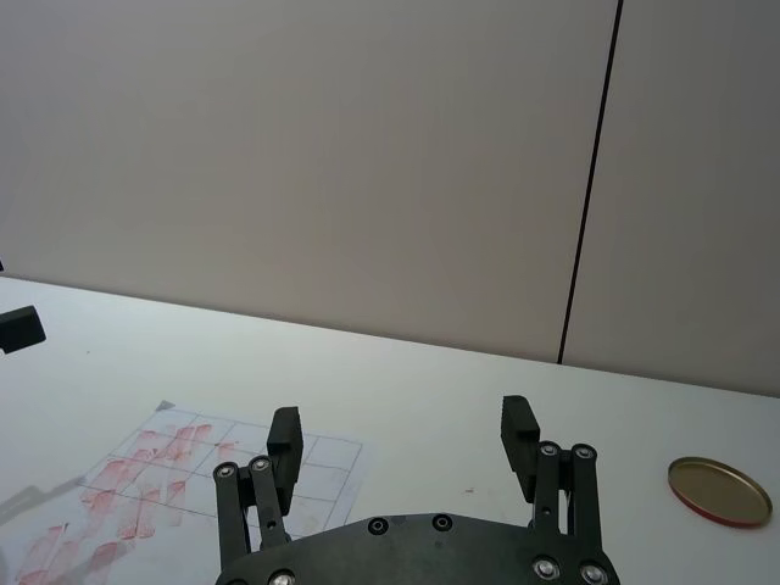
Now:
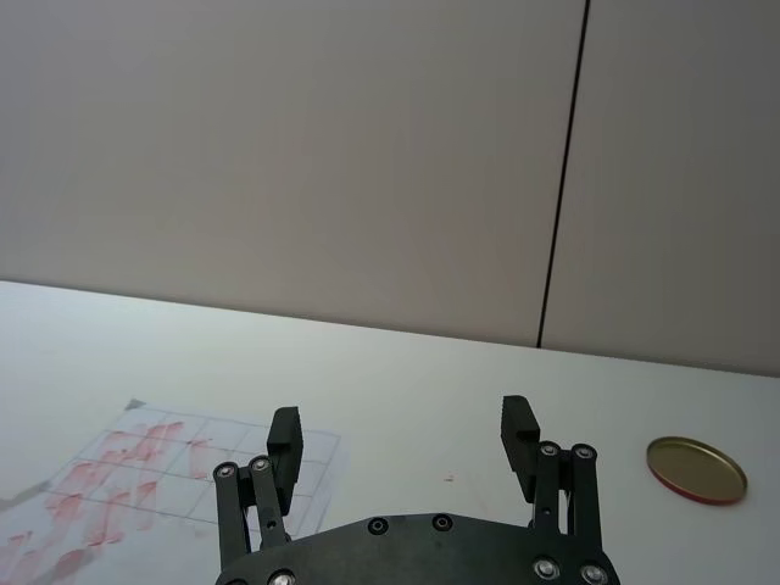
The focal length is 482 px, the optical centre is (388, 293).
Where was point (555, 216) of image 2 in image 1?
[578, 234]
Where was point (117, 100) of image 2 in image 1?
[157, 114]
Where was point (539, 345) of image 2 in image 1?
[560, 361]
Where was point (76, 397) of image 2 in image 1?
[109, 397]
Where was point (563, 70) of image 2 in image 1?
[590, 92]
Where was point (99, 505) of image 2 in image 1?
[131, 501]
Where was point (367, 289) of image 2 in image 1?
[390, 301]
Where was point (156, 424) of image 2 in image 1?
[185, 426]
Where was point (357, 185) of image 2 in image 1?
[384, 200]
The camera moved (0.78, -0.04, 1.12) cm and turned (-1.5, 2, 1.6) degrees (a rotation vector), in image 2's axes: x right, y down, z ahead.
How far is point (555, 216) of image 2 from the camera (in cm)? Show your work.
Match in image 1: (578, 234)
Lens distortion: small
Corrected for the turn = (578, 234) rotated by (1.5, -2, -1.6) degrees = (558, 217)
Disparity in x = 558 - 555 = 3 px, too small to triangulate
Depth ≈ 47.4 cm
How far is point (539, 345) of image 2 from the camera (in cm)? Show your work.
Match in image 1: (560, 361)
Lens distortion: small
Corrected for the turn = (560, 361) rotated by (1.5, -2, -1.6) degrees = (542, 343)
Disparity in x = 542 - 539 = 3 px, too small to triangulate
Depth ≈ 53.5 cm
